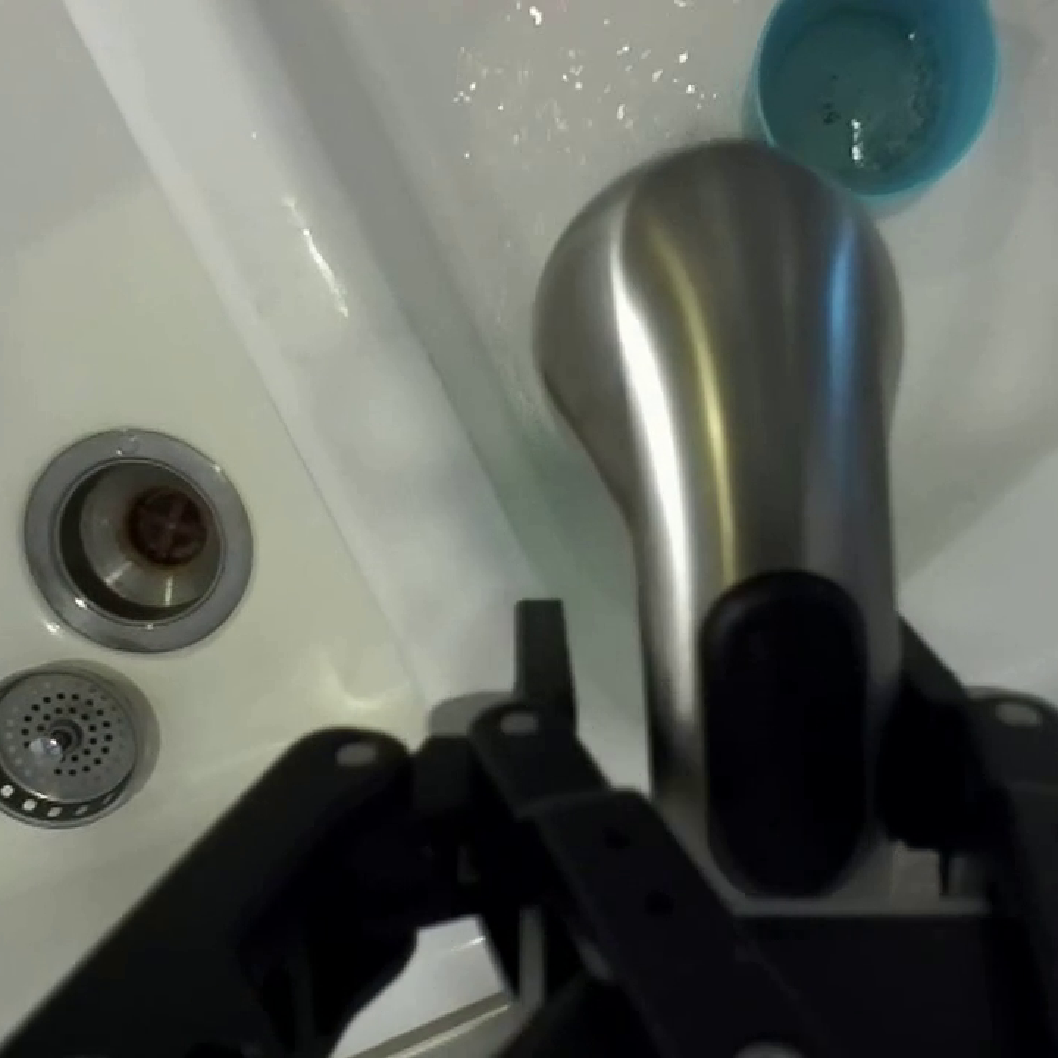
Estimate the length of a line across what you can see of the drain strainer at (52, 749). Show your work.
True size ≈ 7.8 cm
Edge pixels: (52, 667), (52, 826)
Size in pixels = 826 - 667 = 159 px
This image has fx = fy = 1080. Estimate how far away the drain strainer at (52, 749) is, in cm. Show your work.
Depth = focal length * true size / size in pixels = 1080 * 7.8 / 159 = 53.0 cm
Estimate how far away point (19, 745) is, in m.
0.533
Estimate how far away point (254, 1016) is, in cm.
8.8
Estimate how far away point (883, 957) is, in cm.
9.1
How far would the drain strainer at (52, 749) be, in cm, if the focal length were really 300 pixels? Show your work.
Depth = focal length * true size / size in pixels = 300 * 7.8 / 159 = 14.7 cm
